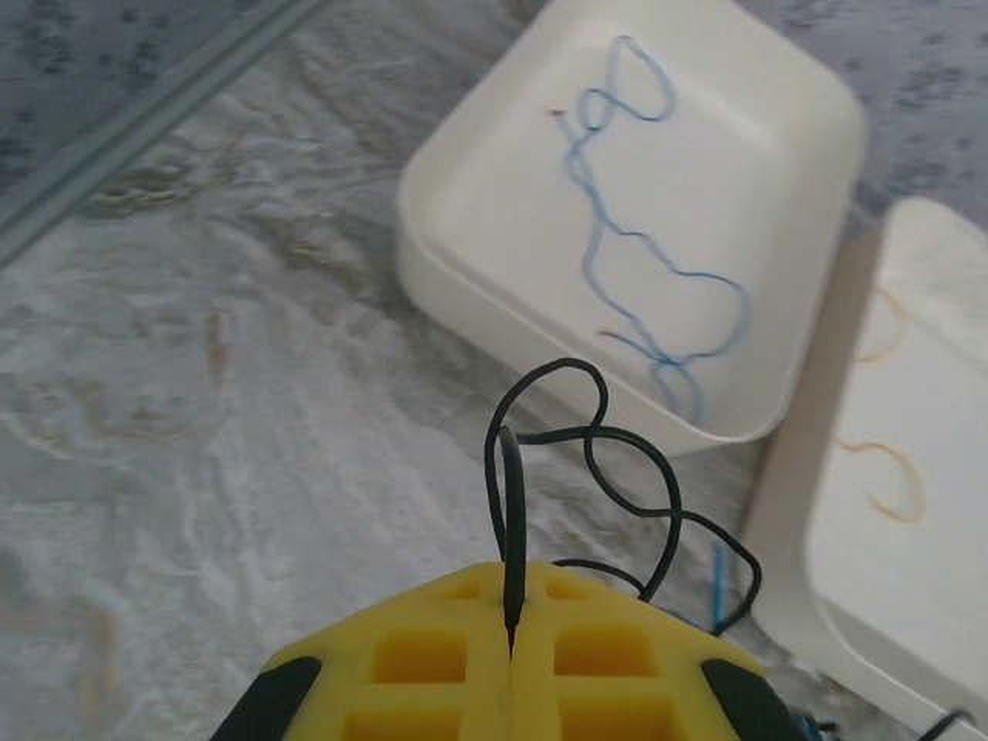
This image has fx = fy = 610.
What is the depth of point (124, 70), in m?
0.412
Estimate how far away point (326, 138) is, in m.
0.415
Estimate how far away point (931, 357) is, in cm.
51.0
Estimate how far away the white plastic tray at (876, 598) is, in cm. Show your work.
Real span ≈ 31.0 cm
Edge pixels: (866, 240), (866, 698)
Apparent span = 698 - 240 = 458 px
Depth = focal length × real span / apparent span = 610 × 31.0 / 458 = 41.3 cm
